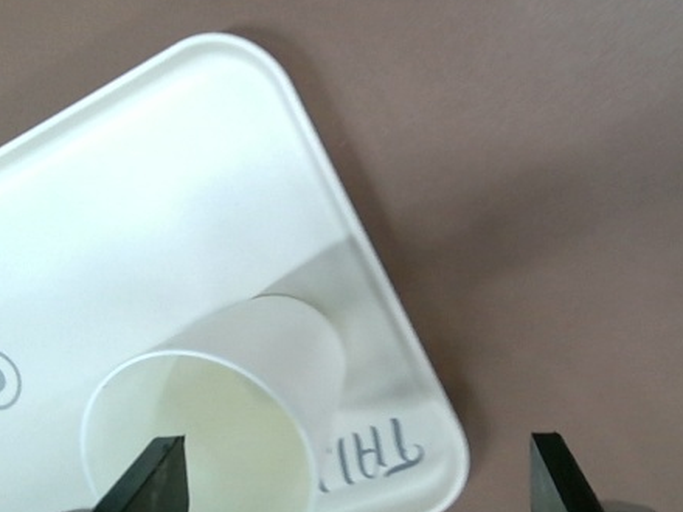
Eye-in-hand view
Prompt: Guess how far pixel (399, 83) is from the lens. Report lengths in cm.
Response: Somewhere near 23.0 cm.

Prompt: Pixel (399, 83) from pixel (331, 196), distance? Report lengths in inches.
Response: Roughly 2.1 in.

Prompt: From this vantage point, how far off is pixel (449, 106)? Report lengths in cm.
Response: Around 22.7 cm.

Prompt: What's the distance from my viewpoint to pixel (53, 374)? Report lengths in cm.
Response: It's roughly 30.1 cm from the lens.

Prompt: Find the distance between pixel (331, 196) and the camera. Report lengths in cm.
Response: 24.4 cm.

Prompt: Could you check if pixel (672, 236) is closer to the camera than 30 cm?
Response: yes

